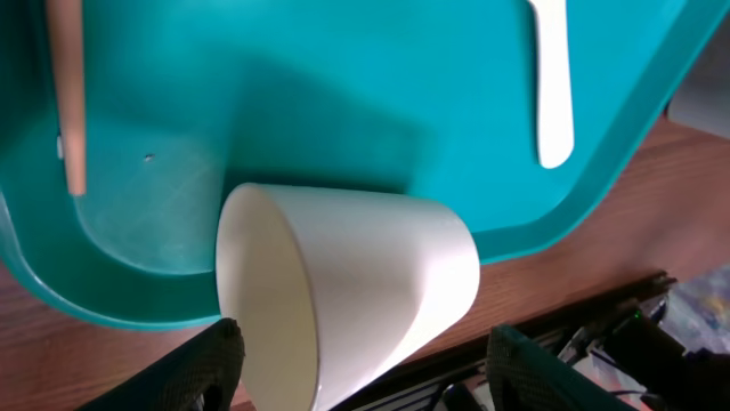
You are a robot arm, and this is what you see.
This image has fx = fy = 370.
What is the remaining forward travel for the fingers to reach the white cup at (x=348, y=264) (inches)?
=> 0.3 inches
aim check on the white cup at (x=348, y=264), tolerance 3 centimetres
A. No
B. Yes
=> B.
